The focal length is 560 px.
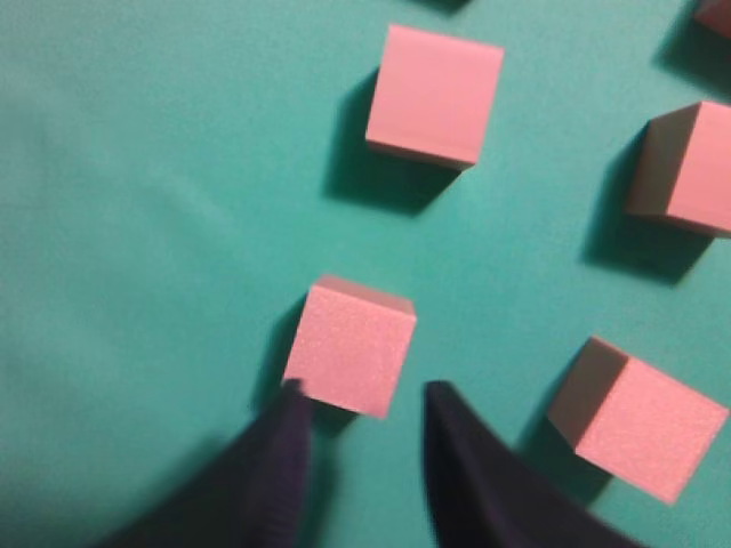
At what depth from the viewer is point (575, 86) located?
170 mm

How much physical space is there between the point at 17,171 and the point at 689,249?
21.1 centimetres

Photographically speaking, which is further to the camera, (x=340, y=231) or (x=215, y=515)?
(x=340, y=231)

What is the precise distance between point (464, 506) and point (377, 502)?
4.55 inches

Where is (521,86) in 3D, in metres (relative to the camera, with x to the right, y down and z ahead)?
(0.047, -0.051, 0.171)

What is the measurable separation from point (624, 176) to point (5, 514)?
0.230 m

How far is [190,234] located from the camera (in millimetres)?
177

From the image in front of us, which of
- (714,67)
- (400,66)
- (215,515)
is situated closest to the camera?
(215,515)

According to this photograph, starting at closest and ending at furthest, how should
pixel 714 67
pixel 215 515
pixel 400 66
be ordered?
1. pixel 215 515
2. pixel 400 66
3. pixel 714 67

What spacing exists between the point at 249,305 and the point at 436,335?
6.1 centimetres

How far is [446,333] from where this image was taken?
179 millimetres

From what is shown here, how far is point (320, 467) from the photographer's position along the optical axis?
0.187 meters

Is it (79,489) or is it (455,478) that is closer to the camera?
(455,478)

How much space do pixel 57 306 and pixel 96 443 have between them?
4.7cm

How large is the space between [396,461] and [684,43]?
0.157 meters

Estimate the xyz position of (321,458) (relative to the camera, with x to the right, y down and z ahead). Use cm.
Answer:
(-1.5, 6.8, 18.6)

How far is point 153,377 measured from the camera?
0.183 metres

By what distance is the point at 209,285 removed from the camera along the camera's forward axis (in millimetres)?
179

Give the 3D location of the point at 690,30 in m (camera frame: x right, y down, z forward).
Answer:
(0.096, -0.066, 0.167)

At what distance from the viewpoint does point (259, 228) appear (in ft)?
0.579

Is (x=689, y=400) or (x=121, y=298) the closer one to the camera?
(x=689, y=400)

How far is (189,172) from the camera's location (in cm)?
17.5

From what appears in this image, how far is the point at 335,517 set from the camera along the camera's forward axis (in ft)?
0.616
